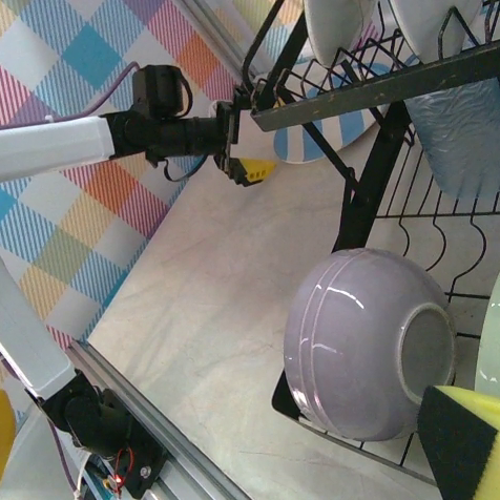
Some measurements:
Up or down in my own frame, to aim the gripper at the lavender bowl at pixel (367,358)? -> down
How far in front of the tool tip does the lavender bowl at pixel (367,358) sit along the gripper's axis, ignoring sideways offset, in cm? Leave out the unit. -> 14.8
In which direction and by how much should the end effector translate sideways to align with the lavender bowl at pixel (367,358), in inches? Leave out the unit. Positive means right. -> 4.1
